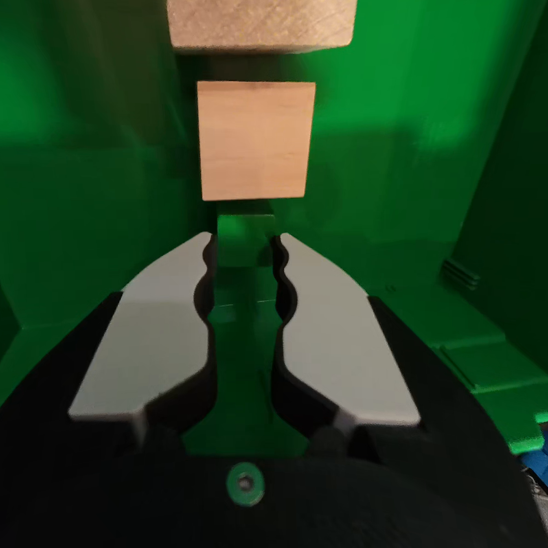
> How much farther than the spot at pixel <101, 314> is the spot at pixel <535, 189> from the camera in centimetres? Answer in JSON.
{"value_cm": 8.4}
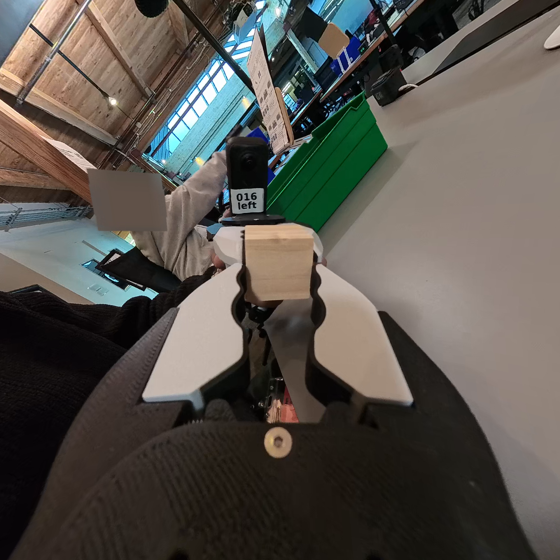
> How much farther than the cube at <277, 266> is the spot at pixel <196, 35> from the camera in centimetres? Answer in JSON.
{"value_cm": 449.4}
